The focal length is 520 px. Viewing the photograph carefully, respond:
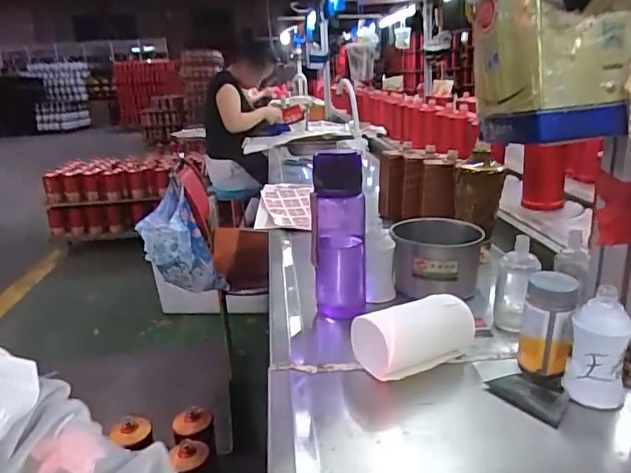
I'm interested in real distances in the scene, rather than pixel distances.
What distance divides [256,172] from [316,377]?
201.9cm

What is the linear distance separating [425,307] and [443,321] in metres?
0.026

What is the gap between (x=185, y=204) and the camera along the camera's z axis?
1.468 meters

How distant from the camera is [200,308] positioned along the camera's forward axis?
2355mm

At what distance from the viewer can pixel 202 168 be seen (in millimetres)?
2833

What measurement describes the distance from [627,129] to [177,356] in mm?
1716

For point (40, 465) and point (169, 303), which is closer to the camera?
point (40, 465)

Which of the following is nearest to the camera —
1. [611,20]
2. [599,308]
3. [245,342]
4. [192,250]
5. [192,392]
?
[611,20]

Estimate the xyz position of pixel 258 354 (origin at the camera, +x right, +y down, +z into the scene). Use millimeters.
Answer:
(-208, 431, 1896)

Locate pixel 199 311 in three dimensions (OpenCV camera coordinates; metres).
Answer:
(-0.522, 0.340, 2.357)

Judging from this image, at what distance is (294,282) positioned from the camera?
3.800 ft

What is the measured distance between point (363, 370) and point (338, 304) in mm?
179

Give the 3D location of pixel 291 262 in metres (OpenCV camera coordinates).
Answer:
(-0.051, 0.057, 1.114)

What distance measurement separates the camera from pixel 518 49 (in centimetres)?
49.0

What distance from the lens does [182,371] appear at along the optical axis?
5.784ft

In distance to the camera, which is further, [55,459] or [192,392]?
[192,392]

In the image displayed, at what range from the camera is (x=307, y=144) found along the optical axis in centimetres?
245.3

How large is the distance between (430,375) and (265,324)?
1.730 metres

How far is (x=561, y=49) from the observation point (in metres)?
0.438

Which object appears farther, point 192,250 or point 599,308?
point 192,250

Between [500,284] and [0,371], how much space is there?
0.581 m

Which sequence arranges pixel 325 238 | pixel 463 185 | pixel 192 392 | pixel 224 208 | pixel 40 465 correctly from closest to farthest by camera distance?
pixel 40 465 < pixel 325 238 < pixel 463 185 < pixel 192 392 < pixel 224 208

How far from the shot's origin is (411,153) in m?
1.135
